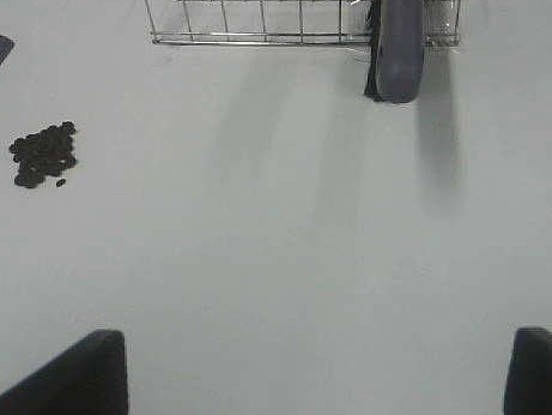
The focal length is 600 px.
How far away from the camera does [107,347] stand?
109 millimetres

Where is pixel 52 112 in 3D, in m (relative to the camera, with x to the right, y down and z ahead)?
(-0.200, -0.085, 0.557)

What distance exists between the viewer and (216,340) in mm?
391

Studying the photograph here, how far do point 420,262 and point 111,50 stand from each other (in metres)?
0.382

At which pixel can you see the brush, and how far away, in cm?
(400,32), 35.9 cm

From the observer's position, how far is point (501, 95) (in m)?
0.521

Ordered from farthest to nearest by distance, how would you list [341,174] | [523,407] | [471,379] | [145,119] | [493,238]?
[145,119] > [341,174] > [493,238] > [471,379] > [523,407]

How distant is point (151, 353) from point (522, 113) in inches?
14.06

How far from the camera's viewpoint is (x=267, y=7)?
0.642 metres

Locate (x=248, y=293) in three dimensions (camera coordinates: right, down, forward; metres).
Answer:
(-0.019, 0.059, 0.412)

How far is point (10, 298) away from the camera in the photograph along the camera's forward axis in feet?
1.407

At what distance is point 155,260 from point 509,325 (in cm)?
24.7

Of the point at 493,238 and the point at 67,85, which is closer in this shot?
the point at 493,238

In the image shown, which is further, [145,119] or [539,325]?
[145,119]

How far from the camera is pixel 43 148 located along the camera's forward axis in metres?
0.524

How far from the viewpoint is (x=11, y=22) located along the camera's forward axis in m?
0.660

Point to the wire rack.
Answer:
(258,2)

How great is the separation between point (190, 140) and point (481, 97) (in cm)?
25.7

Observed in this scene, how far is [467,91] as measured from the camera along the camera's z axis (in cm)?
52.8
